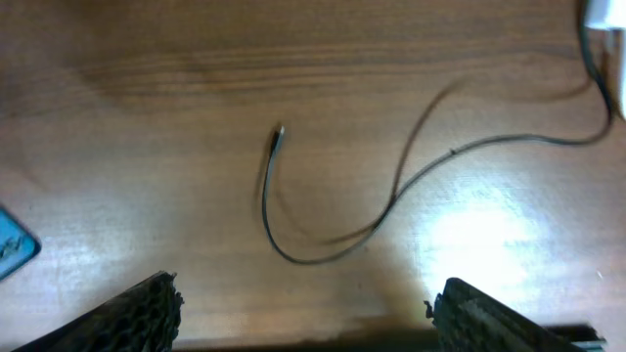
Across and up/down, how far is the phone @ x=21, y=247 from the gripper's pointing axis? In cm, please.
33.6 left and 15.6 down
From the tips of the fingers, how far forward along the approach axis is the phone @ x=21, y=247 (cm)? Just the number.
22.2
